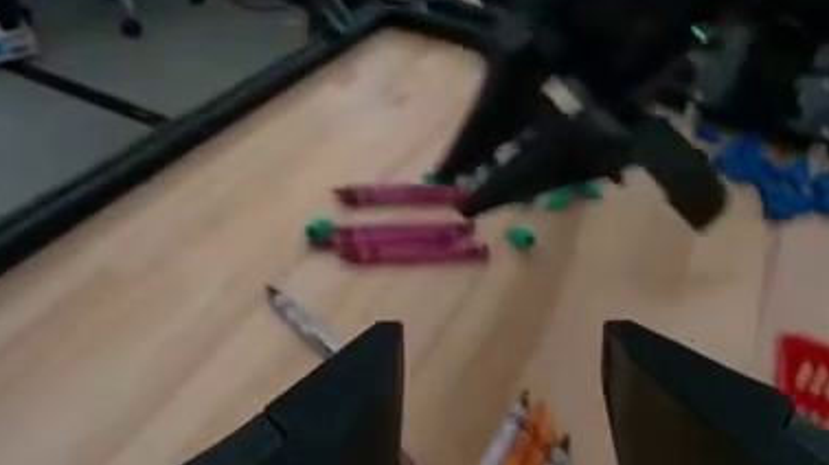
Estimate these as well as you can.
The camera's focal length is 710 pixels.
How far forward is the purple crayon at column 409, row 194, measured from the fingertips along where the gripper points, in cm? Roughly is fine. about 36 cm
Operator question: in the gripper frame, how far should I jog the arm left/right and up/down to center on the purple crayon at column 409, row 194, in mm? 39 mm left, 83 mm down
